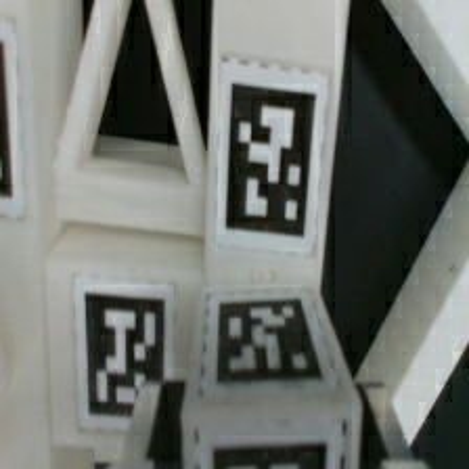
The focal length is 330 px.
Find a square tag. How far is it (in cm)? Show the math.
Pixel: (273, 118)
Edges: (218, 154), (318, 161)
Span in pixels = √((318 - 218)² + (161 - 154)²) = 100 px
Actual span ≈ 2.2 cm
Distance from the camera = focal length × actual span / span in pixels = 330 × 2.2 / 100 = 7.3 cm
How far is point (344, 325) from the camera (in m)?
0.197
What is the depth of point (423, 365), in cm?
17.0
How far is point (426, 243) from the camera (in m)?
0.190
